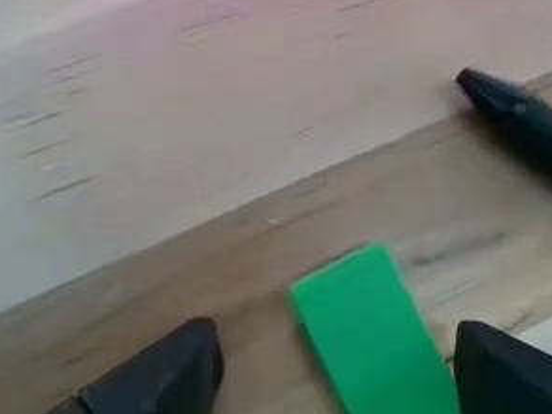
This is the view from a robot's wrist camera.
Find the depth of the point at (x=316, y=203). [cm] 10.8 cm
For this image, determine the depth of the point at (x=414, y=195). [cm] 10.9 cm
For the log: distance between the point at (x=316, y=203) and the point at (x=414, y=195)? [cm] 1.8 cm
Compute the depth of the point at (x=4, y=63) in camera coordinates. [cm] 10.8 cm
